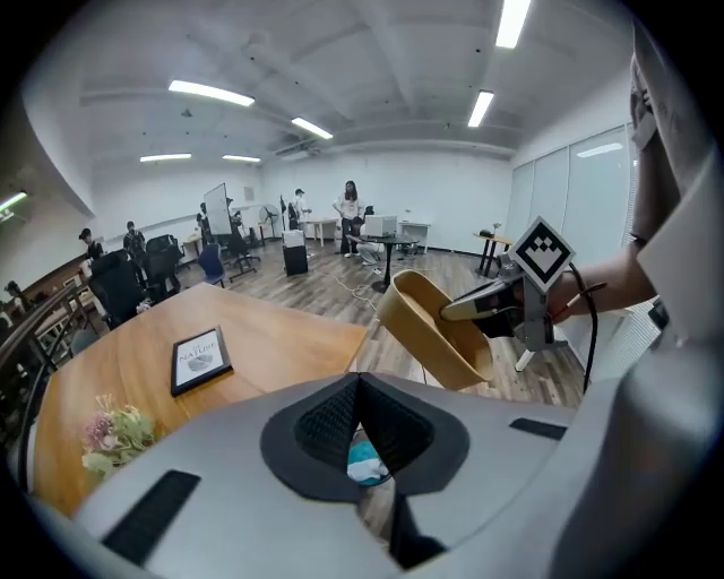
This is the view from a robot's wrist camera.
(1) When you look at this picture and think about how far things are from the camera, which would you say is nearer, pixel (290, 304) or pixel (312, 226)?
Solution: pixel (290, 304)
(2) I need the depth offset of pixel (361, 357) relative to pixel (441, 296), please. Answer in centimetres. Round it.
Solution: 109
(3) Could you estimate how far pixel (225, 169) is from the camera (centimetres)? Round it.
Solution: 395
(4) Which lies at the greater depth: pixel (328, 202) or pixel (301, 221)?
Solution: pixel (328, 202)
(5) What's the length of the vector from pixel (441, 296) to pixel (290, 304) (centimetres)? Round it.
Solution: 207
